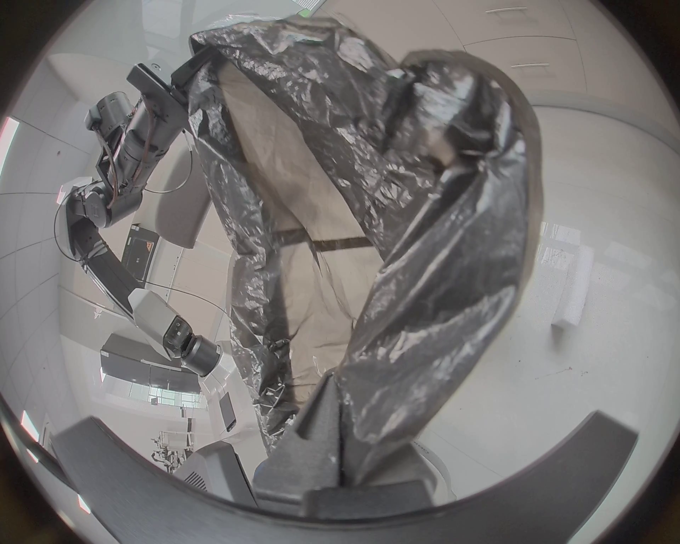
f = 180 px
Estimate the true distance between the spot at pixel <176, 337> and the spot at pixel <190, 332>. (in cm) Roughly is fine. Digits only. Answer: 3
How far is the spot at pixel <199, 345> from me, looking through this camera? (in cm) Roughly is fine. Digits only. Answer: 33
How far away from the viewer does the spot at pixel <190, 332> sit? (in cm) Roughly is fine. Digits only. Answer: 33
